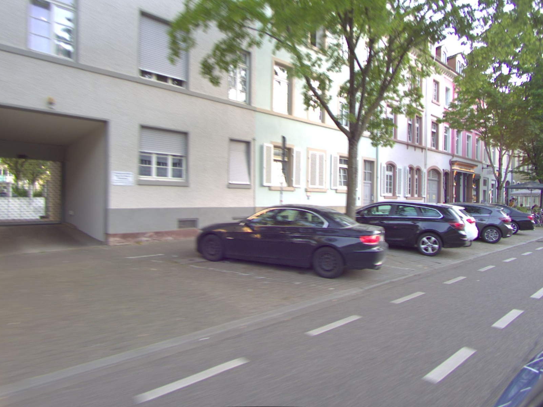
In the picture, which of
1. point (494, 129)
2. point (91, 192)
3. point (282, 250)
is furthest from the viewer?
point (494, 129)

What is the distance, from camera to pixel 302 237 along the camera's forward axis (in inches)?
267

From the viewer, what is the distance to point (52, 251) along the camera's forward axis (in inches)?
324

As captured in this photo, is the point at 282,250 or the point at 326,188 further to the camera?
the point at 326,188

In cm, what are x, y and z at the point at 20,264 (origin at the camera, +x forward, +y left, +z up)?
(686, 517, -120)

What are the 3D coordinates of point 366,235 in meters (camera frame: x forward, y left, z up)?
(6.50, -1.81, -0.59)

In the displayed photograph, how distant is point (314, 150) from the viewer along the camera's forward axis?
1509cm

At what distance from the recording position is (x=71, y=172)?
528 inches

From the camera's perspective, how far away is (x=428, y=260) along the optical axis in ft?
28.8

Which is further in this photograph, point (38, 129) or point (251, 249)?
point (38, 129)

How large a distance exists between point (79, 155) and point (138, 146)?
385 cm

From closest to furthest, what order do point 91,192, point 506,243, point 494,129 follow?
point 91,192
point 506,243
point 494,129

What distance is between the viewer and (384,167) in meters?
18.9

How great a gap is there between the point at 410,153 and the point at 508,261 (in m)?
13.2

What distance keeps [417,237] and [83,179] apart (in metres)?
11.3

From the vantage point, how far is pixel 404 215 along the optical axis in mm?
10153

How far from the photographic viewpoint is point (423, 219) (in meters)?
9.92

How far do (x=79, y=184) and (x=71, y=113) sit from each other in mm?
4337

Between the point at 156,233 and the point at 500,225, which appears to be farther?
the point at 500,225

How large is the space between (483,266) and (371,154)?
10729 millimetres

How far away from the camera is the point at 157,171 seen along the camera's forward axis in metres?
10.6

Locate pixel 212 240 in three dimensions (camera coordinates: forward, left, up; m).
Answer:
(7.88, 1.39, -0.84)

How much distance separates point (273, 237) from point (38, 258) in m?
5.27
